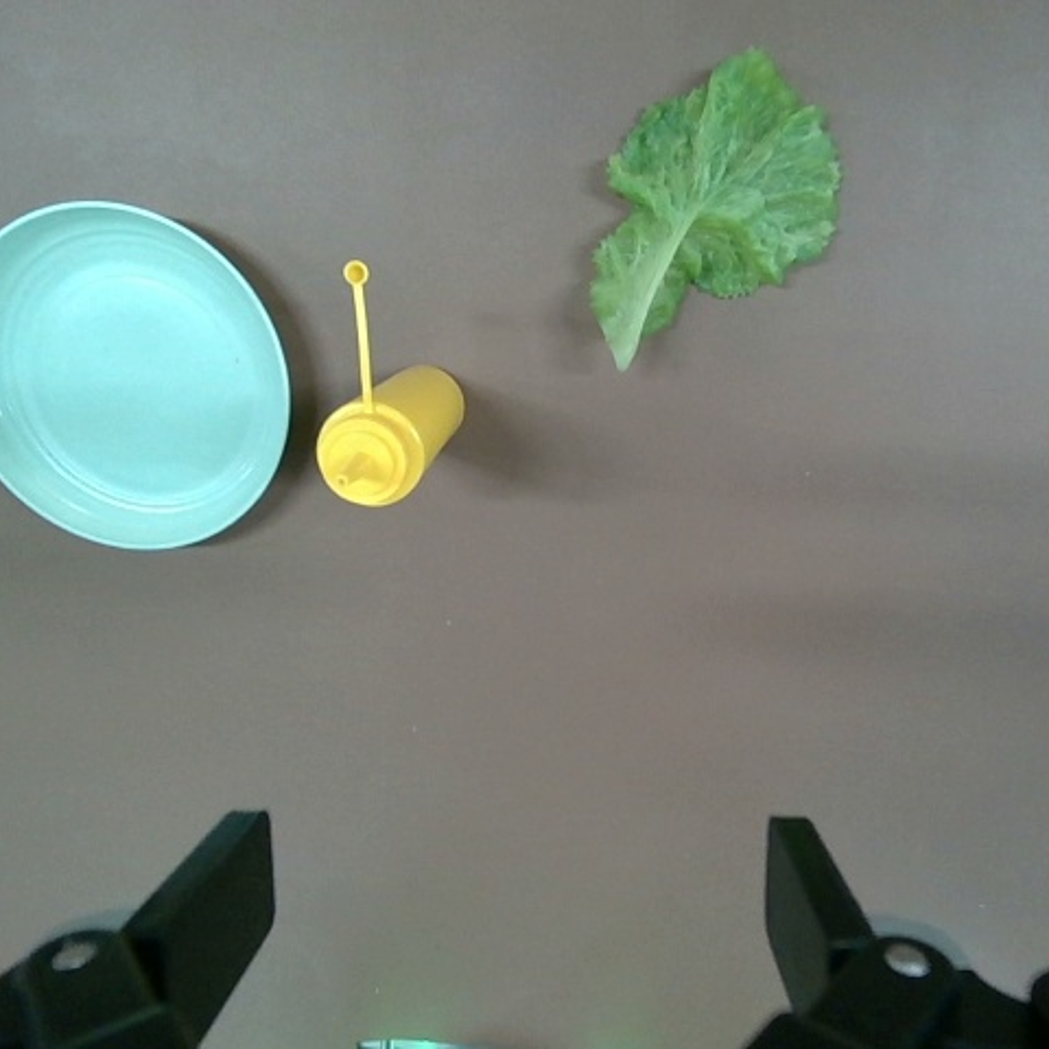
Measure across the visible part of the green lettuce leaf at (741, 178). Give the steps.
Real span ≈ 13.8 cm
Endpoints: (595, 259), (824, 132)
Apparent span = √((824 − 595)² + (259 − 132)²) = 262 px
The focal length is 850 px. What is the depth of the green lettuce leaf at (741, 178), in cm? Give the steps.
Distance = focal length × real span / apparent span = 850 × 13.8 / 262 = 44.8 cm
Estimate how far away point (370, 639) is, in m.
0.552
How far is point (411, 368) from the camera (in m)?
0.497
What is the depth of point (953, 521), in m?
0.515
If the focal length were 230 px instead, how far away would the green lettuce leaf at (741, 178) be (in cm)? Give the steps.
Distance = focal length × real span / apparent span = 230 × 13.8 / 262 = 12.1 cm
